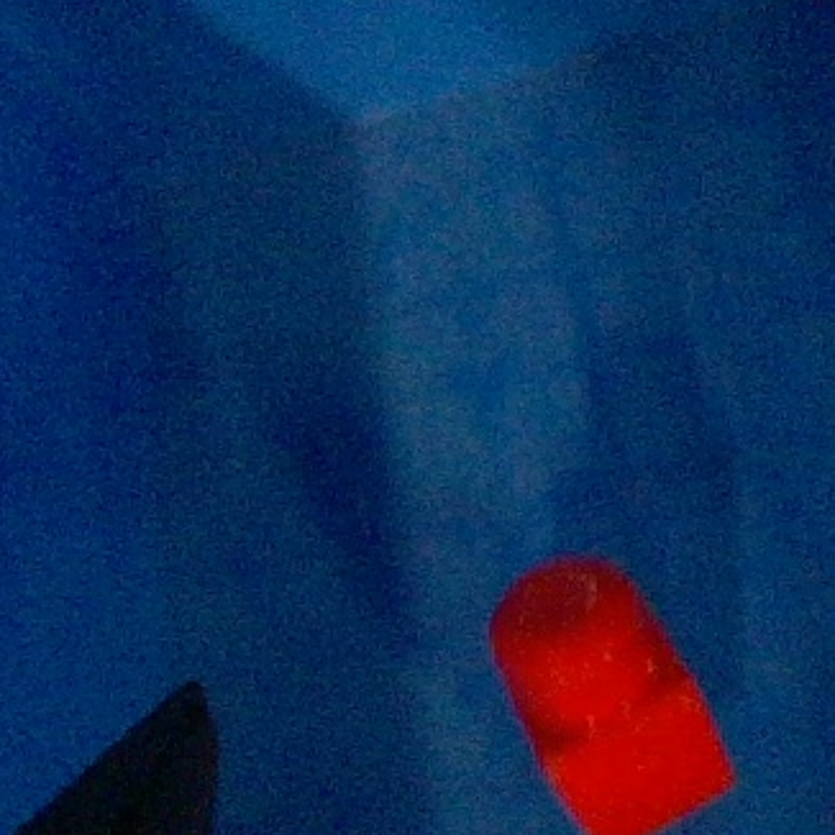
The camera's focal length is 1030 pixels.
Is the red block near (x=662, y=738) less than 100 mm from the gripper's fingertips?
a: Yes b: No
a
